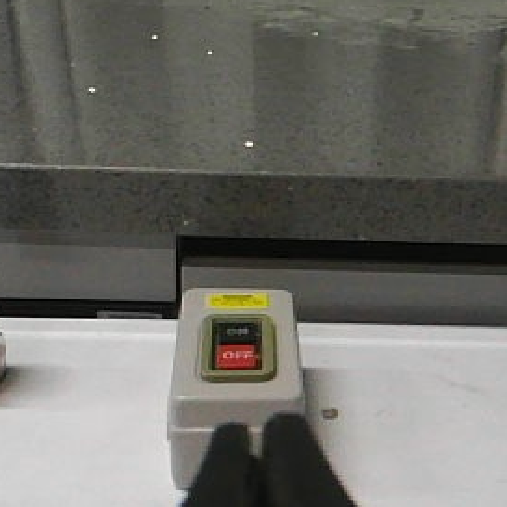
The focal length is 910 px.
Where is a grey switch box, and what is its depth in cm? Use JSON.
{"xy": [234, 368], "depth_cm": 39.4}
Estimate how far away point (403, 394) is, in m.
0.473
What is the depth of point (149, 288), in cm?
53.9
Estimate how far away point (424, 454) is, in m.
0.428
